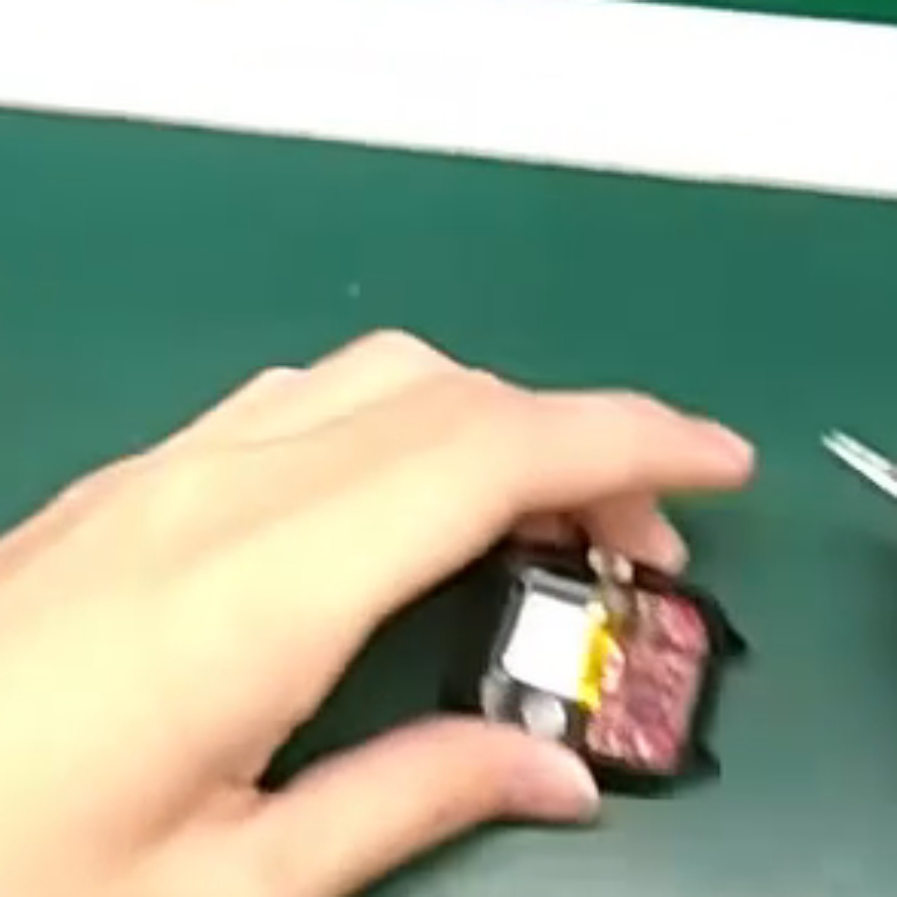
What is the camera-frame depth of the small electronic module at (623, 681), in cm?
31.4
